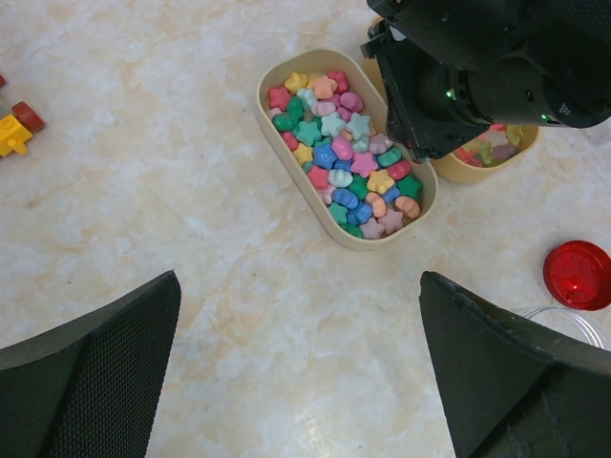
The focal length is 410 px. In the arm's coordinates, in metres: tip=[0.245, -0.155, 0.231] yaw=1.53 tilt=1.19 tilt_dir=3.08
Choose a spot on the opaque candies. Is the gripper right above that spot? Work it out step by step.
Opaque candies: pixel (343, 157)
Where the gripper would land: (286, 331)
Error right in the picture ~ 0.048 m
Error up in the picture ~ 0.148 m
Picture right, in the arm's axes = (cos(yaw), sin(yaw)) = (cos(1.53), sin(1.53)) = (0.041, 0.999)
Picture up, in the arm's axes = (-sin(yaw), cos(yaw)) = (-0.999, 0.041)
Move = error right * picture right + error up * picture up = 0.048 * (0.041, 0.999) + 0.148 * (-0.999, 0.041) = (-0.146, 0.054) m
New position = tip + move = (0.245, -0.155) + (-0.146, 0.054) = (0.099, -0.101) m
Length of the move = sqrt((-0.146)**2 + 0.054**2) = 0.156 m
Lined up (within 0.02 m)? 0.156 >= 0.02, so no
